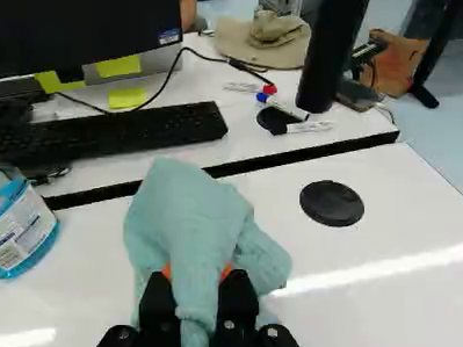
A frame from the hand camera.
1. the round black grommet how wide
approximately 4 in
2. What's the distance from my viewpoint to the keyboard?
approximately 20 in
